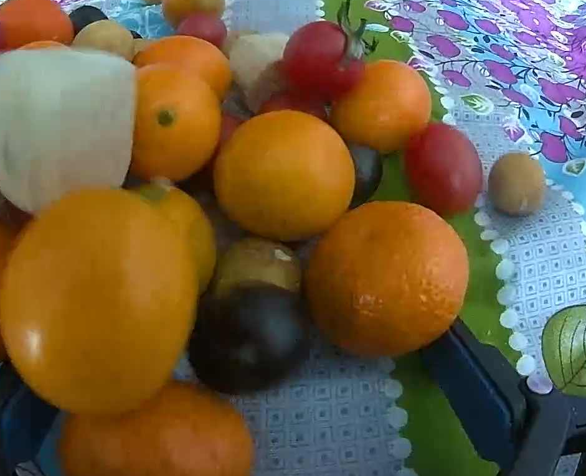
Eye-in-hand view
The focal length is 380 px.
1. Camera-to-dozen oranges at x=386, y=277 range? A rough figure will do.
86 millimeters.
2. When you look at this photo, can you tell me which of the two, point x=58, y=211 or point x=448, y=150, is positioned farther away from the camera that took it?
Point x=448, y=150.
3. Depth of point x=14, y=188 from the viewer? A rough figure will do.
65 millimeters.
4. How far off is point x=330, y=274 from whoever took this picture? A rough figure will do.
91 millimeters.
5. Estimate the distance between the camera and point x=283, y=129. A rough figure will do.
96 millimeters.
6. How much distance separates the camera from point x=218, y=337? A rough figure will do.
81 millimeters.
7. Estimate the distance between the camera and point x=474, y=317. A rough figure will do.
110 millimeters.
